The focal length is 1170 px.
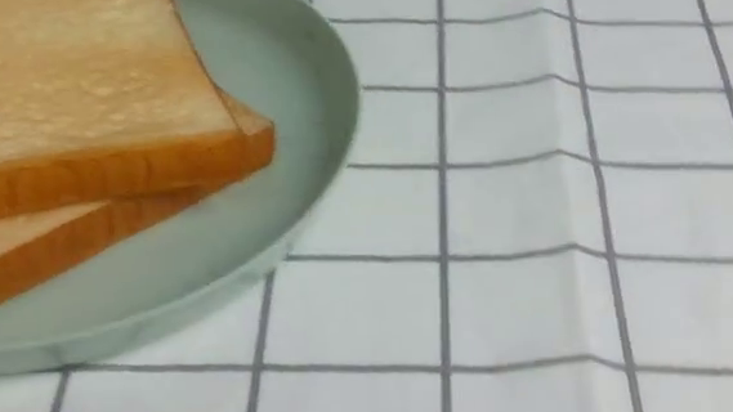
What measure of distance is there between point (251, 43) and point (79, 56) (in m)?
0.075

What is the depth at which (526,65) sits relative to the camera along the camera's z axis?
38.4 cm

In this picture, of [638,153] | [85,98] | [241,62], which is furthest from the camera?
[241,62]

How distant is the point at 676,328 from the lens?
298 mm

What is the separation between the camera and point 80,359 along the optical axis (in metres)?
0.287

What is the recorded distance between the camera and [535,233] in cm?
32.4

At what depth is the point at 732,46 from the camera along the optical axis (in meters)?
0.389

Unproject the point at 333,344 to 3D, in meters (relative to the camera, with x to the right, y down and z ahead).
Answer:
(-0.008, 0.035, 0.297)

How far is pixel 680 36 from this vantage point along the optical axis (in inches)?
15.51

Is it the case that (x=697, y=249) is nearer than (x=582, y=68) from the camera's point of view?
Yes

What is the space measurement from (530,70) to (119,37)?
0.133 meters

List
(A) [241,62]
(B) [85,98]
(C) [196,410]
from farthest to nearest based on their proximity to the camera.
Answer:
1. (A) [241,62]
2. (B) [85,98]
3. (C) [196,410]

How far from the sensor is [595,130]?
35.8 cm

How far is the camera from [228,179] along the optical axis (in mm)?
337

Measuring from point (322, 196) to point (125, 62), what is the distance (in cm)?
7.0

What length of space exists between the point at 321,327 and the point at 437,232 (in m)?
0.047

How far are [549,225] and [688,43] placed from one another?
0.105 meters

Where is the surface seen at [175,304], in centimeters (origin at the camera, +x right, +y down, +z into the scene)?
(-4.6, 2.4, 28.1)

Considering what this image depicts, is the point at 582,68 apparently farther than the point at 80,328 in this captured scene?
Yes

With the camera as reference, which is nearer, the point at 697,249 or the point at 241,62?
the point at 697,249

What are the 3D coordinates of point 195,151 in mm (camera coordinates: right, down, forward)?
(-45, -14, 306)

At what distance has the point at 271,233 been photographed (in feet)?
1.059

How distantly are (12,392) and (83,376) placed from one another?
0.017m
